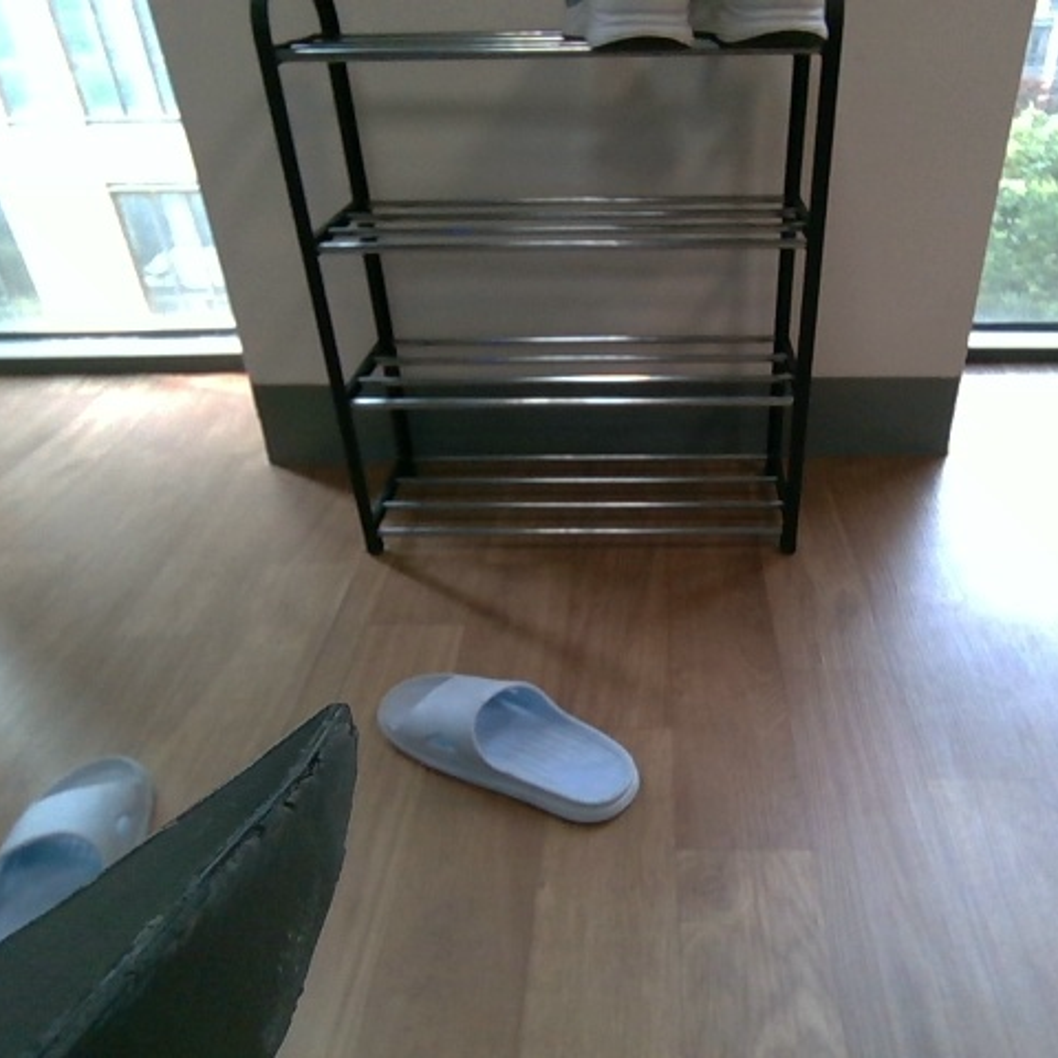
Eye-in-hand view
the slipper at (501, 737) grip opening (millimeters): 92
